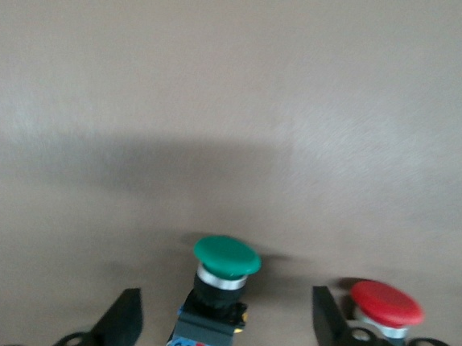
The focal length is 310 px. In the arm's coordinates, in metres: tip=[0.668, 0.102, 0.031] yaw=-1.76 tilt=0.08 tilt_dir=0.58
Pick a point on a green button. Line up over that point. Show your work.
Green button: at (222, 286)
Spot straight below the gripper: (228, 289)
Gap right in the picture: about -0.003 m
Gap up in the picture: about 0.003 m
Picture right, in the arm's axes = (cos(yaw), sin(yaw)) = (cos(-1.76), sin(-1.76)) = (-0.188, -0.982)
Picture up, in the arm's axes = (-sin(yaw), cos(yaw)) = (0.982, -0.188)
Move = gap right * picture right + gap up * picture up = -0.003 * (-0.188, -0.982) + 0.003 * (0.982, -0.188) = (0.004, 0.002) m
New position = tip + move = (0.668, 0.102) + (0.004, 0.002) = (0.672, 0.104) m
Distance to move = sqrt(0.004^2 + 0.002^2) = 0.004 m
Lined up already (within 0.02 m)? 0.004 < 0.02, so yes
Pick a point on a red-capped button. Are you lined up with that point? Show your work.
Red-capped button: at (386, 303)
Spot straight below the gripper: (228, 289)
Gap right in the picture: about 0.089 m
Gap up in the picture: about -0.011 m
Picture right, in the arm's axes = (cos(yaw), sin(yaw)) = (cos(-1.76), sin(-1.76)) = (-0.188, -0.982)
Picture up, in the arm's axes = (-sin(yaw), cos(yaw)) = (0.982, -0.188)
Move = gap right * picture right + gap up * picture up = 0.089 * (-0.188, -0.982) + (-0.011) * (0.982, -0.188) = (-0.028, -0.085) m
New position = tip + move = (0.668, 0.102) + (-0.028, -0.085) = (0.640, 0.017) m
Distance to move = sqrt((-0.028)^2 + (-0.085)^2) = 0.089 m
Lined up (within 0.02 m)? 0.089 >= 0.02, so no
